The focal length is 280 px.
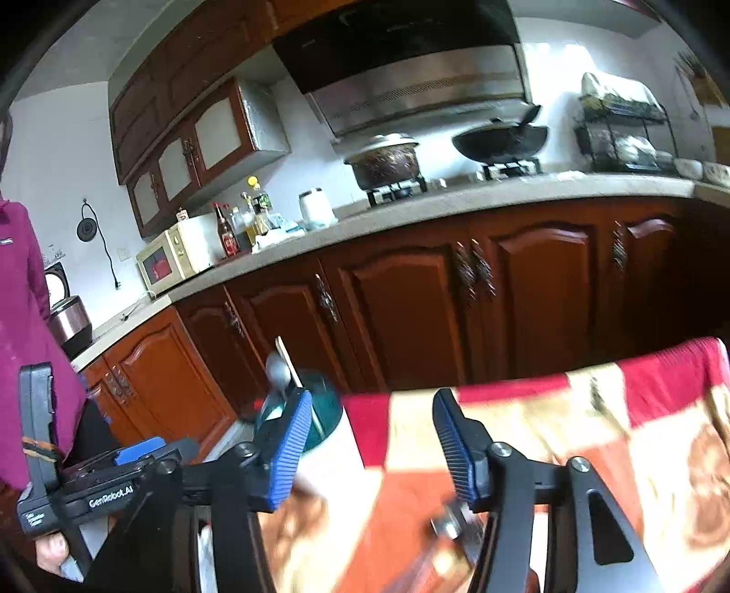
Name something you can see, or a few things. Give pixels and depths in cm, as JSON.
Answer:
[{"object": "cup", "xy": [327, 438], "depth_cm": 28.3}, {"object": "cloth", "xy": [592, 410], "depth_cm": 26.8}]

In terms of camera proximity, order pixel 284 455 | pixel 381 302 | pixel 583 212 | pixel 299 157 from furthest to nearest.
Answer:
pixel 299 157
pixel 381 302
pixel 583 212
pixel 284 455

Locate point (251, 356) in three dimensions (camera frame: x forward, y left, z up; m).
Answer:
(1.044, 0.460, -0.126)

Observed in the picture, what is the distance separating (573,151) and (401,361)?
1.171 meters

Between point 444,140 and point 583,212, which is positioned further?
point 444,140

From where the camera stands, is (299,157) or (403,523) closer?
(403,523)

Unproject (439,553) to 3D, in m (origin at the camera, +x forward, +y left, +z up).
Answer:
(0.222, -0.076, -0.246)

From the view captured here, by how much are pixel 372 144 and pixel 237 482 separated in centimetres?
87.7

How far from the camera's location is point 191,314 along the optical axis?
1.051 meters

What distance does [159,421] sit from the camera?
2.958 ft

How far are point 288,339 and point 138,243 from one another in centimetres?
136.1

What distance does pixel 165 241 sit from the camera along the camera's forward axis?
3.664 ft

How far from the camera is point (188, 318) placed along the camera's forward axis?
1.069 m

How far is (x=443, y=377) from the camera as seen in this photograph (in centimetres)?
85.2

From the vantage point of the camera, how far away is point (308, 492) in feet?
1.074

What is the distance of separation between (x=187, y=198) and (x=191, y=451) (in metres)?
1.419

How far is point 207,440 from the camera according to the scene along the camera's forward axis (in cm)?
112.5

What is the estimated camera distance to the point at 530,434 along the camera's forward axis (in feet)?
0.980
